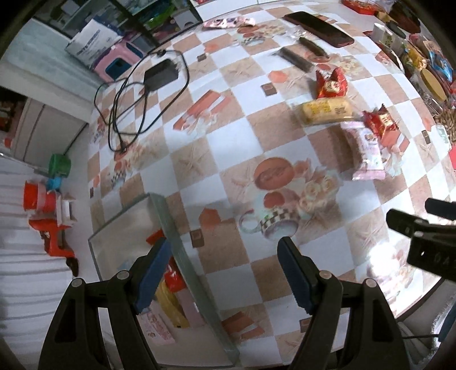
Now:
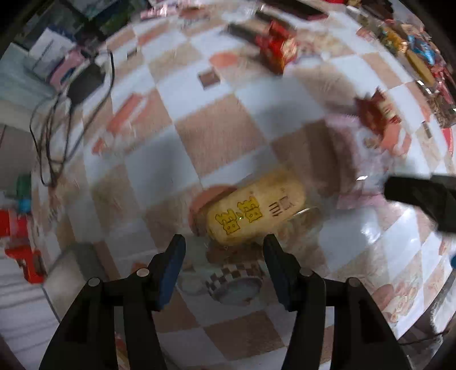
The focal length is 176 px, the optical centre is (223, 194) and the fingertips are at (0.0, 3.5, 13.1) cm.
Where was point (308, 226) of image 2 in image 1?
[329, 188]
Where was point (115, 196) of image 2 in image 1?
[196, 160]
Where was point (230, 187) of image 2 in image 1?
[283, 159]
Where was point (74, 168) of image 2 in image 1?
[152, 139]
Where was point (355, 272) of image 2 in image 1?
[362, 228]
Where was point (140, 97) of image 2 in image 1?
[218, 94]
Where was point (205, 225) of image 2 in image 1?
[266, 182]
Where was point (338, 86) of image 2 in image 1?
[354, 101]
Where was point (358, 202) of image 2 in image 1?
[363, 175]
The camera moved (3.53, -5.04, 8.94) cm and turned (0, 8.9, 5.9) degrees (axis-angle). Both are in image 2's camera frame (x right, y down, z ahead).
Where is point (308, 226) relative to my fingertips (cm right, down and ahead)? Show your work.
Match in image 1: (329, 188)
Lens distortion: too large to triangulate
Estimated depth ~ 14.3 cm
Right of the camera ~ 7.6 cm
Down from the camera ~ 2.9 cm
From the fingertips = (right, down, depth) - fingertips = (7.6, 2.9, 14.3) - (0.0, 3.5, 13.1) = (7.6, -0.6, 1.2) cm
Between the fingers? no
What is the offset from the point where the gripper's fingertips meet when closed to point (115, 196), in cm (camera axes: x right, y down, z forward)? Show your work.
Match in image 1: (196, 160)
Lens distortion: too large to triangulate
Estimated depth ~ 17.9 cm
Right of the camera ~ -12.7 cm
Down from the camera ~ 0.3 cm
From the fingertips = (right, down, depth) - fingertips = (-12.7, 0.3, 17.9) - (0.0, 3.5, 13.1) = (-12.7, -3.2, 4.8) cm
Between the fingers? no
